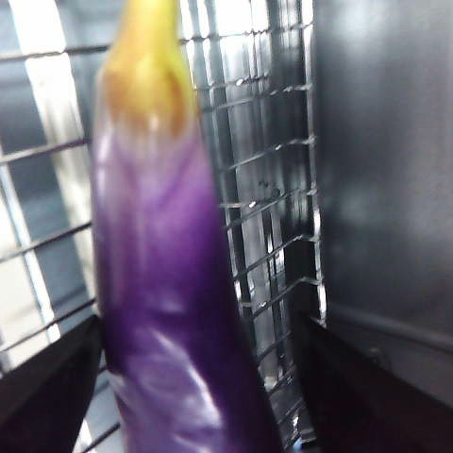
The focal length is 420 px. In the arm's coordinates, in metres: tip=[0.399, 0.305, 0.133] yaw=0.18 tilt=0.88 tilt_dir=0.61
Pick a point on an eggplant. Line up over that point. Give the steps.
Eggplant: pixel (185, 377)
Spot straight below the gripper: (199, 327)
Offset right in the image: about -0.015 m
Offset up in the image: about -0.008 m
Image right, in the arm's axes = (cos(yaw), sin(yaw)) = (cos(0.18), sin(0.18)) = (0.984, 0.179)
Image up, in the arm's axes = (-sin(yaw), cos(yaw)) = (-0.179, 0.984)
Move = offset right * image right + offset up * image up = -0.015 * (0.984, 0.179) + (-0.008) * (-0.179, 0.984) = (-0.013, -0.011) m
Target = tip + move = (0.399, 0.305) + (-0.013, -0.011) = (0.386, 0.294) m
Distance to move = sqrt((-0.013)^2 + (-0.011)^2) = 0.017 m
Lined up already (within 0.02 m)? 0.017 < 0.02, so yes
